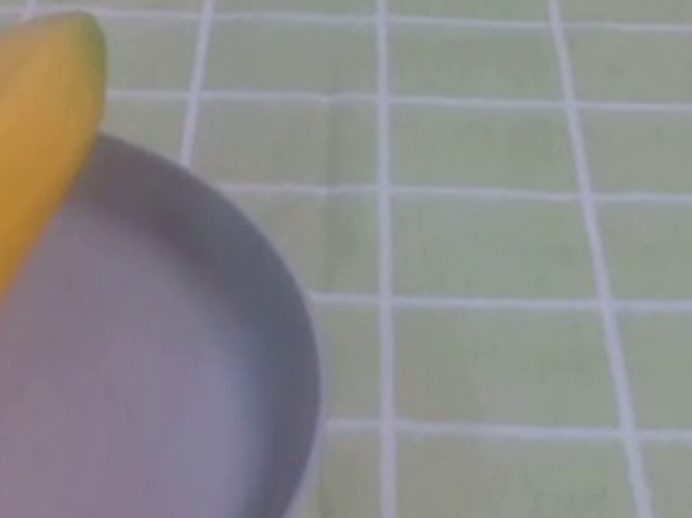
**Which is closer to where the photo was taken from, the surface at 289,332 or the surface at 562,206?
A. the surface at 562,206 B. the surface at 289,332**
B.

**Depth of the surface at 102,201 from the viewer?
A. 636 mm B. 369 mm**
B.

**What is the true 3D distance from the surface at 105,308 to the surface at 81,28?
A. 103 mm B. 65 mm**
B.

